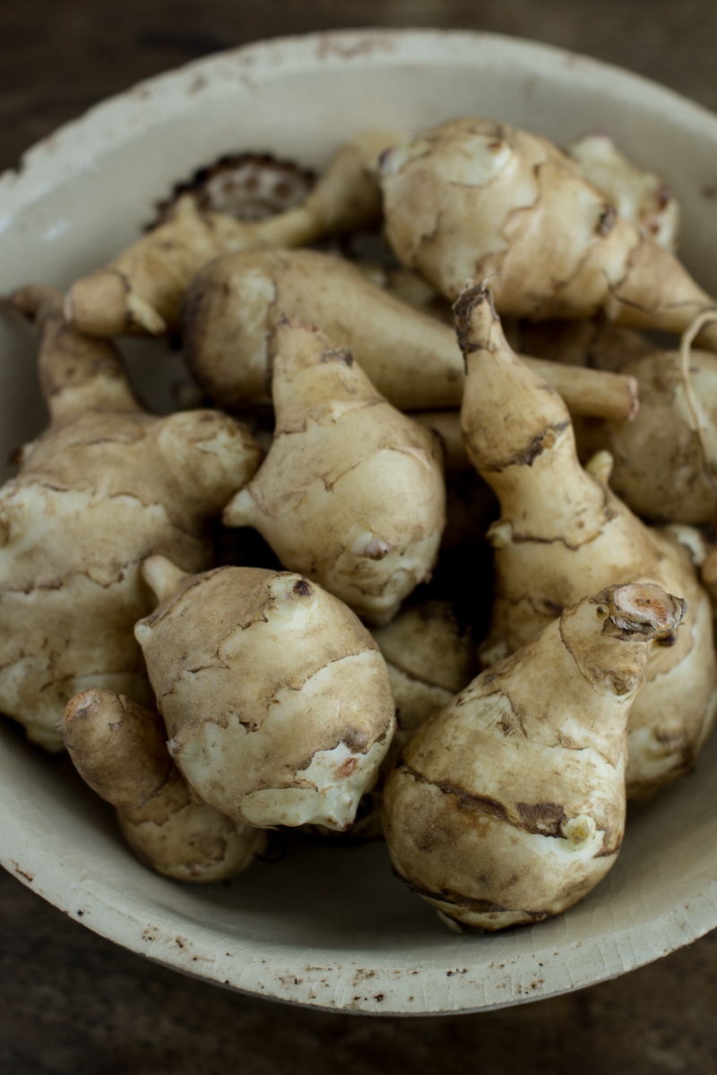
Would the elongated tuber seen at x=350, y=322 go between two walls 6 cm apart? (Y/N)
Y
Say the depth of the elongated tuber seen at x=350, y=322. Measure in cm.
28.8 cm
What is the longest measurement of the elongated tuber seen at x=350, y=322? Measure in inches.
4.3 in
